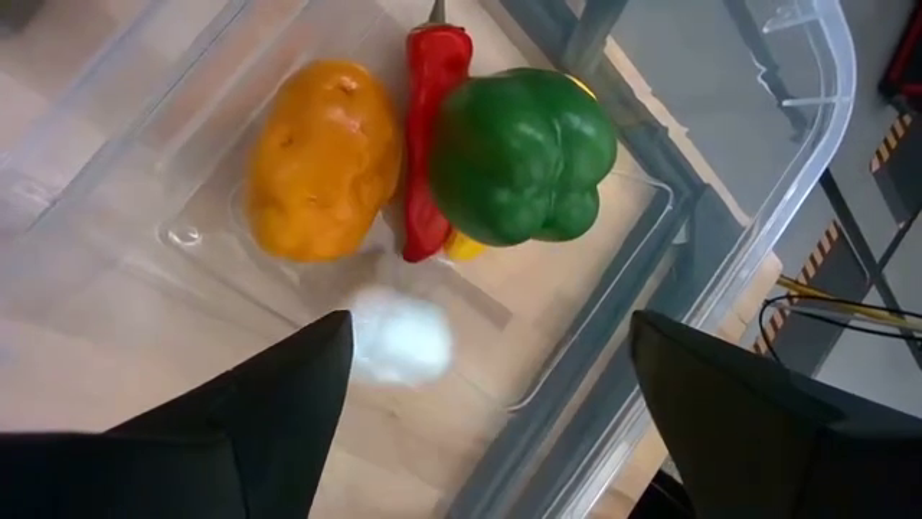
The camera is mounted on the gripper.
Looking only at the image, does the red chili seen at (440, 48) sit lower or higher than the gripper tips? In the image, the red chili seen at (440, 48) appears higher than the gripper tips.
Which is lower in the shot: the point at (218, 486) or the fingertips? In the shot, the point at (218, 486) appears lower than the fingertips.
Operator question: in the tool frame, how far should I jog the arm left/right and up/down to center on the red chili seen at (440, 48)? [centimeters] To center the red chili seen at (440, 48) on the tool axis, the gripper moves 2 centimeters left and 7 centimeters up.
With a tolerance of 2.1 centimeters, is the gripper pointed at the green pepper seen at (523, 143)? no
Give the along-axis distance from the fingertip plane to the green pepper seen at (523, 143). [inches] 3 inches in the pointing direction.
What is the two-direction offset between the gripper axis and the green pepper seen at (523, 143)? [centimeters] It's 1 centimeter right and 3 centimeters up in the gripper's frame.
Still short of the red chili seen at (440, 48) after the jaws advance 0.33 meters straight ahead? no
